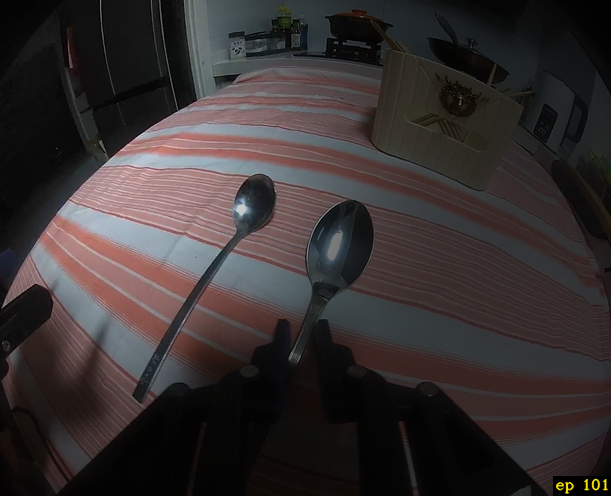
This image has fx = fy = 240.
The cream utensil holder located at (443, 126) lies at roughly 18 centimetres from the camera.
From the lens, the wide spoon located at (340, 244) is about 14 centimetres away.
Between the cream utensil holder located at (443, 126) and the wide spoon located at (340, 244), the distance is 18 centimetres.
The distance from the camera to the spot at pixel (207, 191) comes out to 19 centimetres.
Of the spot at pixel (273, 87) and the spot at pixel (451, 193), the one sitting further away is the spot at pixel (273, 87).
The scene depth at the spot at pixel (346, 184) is 20 centimetres.
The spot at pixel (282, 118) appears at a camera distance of 28 centimetres.
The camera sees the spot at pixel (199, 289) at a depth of 14 centimetres.
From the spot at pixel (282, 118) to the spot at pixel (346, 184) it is 17 centimetres.
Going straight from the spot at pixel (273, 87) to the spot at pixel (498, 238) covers 50 centimetres.
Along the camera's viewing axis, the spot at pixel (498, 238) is 17 centimetres out.
